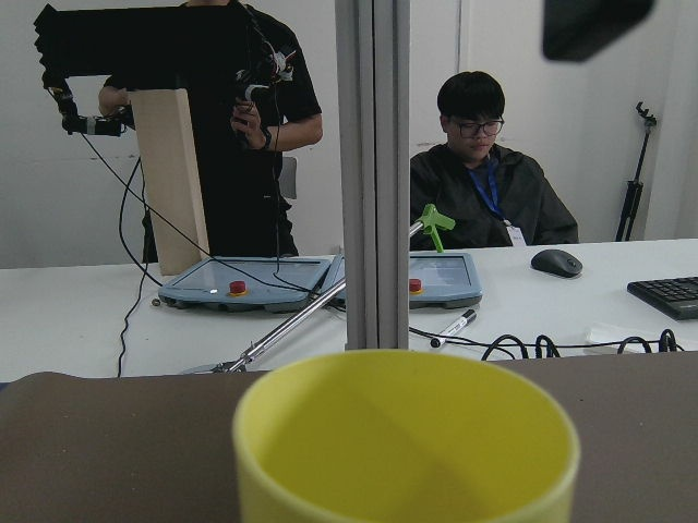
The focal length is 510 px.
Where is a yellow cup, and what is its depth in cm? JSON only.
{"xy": [386, 436], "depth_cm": 13.7}
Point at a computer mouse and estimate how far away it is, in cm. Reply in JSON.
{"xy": [556, 262], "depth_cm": 107.3}
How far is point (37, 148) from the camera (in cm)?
231.3
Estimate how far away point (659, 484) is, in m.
0.375
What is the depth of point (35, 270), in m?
1.217
